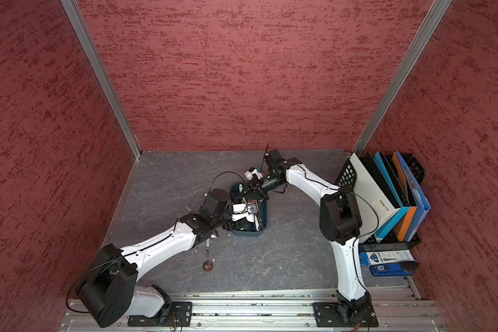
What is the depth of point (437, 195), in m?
0.767
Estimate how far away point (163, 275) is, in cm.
83.6
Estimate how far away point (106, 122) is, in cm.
98.0
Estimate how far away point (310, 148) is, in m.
1.248
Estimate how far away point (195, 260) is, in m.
0.871
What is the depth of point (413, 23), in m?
0.794
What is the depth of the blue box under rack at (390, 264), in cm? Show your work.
Edge pixels: (389, 251), (391, 276)
Real size ≈ 9.0 cm
Size in the image = sqrt((391 - 389)^2 + (276 - 251)^2) = 25 px
Focal length ≈ 230 px
Distance = focal length * real size / size in the image = 230 * 9.0 / 25 = 82.8 cm
